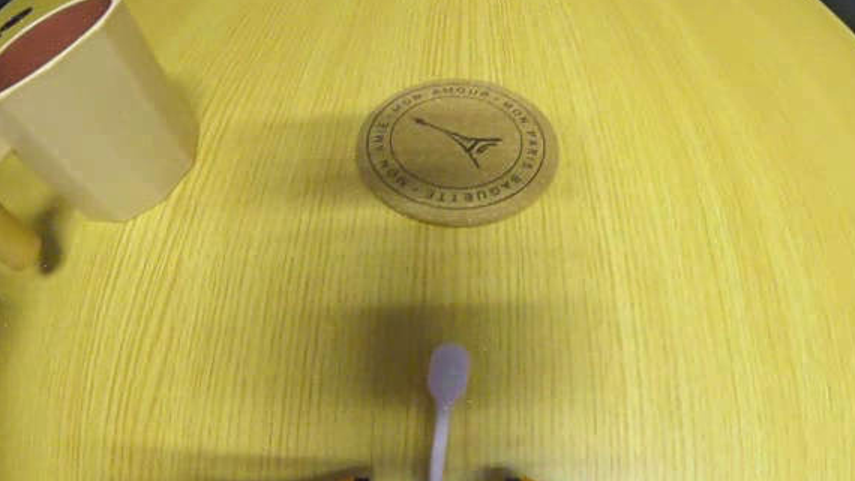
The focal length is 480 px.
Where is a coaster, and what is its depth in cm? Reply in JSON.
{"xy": [455, 141], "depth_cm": 21.2}
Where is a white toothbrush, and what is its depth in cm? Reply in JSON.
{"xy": [449, 376], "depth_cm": 16.2}
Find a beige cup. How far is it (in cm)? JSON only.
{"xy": [81, 111], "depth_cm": 13.7}
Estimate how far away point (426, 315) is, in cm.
17.7
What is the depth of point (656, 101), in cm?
22.1
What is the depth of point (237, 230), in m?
0.199
